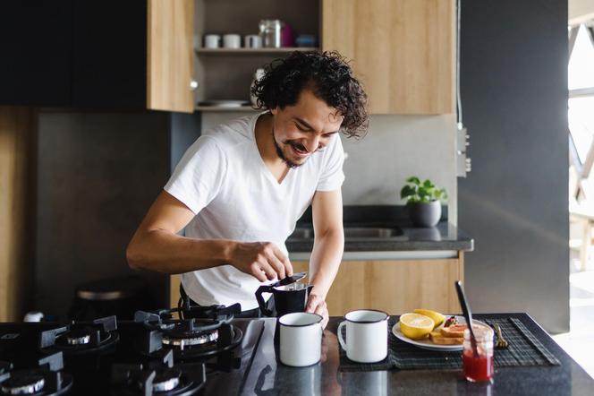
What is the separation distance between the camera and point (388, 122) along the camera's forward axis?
3490 mm

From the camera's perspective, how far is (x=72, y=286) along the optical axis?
11.3ft

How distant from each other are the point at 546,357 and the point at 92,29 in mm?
2287

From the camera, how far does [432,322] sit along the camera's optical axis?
4.63 feet

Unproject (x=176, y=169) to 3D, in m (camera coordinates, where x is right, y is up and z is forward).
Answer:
(-0.33, 0.08, 1.70)

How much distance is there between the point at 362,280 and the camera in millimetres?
2873

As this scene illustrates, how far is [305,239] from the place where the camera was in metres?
2.96

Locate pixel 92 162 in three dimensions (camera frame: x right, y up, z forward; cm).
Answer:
(-113, 20, 340)

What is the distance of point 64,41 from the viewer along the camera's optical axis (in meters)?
2.71

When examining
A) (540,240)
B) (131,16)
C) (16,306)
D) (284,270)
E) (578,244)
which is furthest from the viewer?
(578,244)

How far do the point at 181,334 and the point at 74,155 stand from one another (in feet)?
7.70

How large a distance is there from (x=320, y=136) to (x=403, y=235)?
1.49 meters

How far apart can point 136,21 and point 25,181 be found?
1.19 metres

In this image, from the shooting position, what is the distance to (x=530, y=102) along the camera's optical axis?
403cm

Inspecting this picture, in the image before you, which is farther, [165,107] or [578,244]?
[578,244]

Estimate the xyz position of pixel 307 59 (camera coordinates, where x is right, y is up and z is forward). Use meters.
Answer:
(0.03, 0.38, 1.68)

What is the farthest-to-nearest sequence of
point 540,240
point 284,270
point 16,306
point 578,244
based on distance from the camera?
point 578,244, point 540,240, point 16,306, point 284,270

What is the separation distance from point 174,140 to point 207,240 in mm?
1676

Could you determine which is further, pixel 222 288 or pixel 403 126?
pixel 403 126

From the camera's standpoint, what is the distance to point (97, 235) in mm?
3430

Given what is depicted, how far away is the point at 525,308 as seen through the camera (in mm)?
4117

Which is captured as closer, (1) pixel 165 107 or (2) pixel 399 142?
(1) pixel 165 107

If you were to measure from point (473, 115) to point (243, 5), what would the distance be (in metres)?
1.66
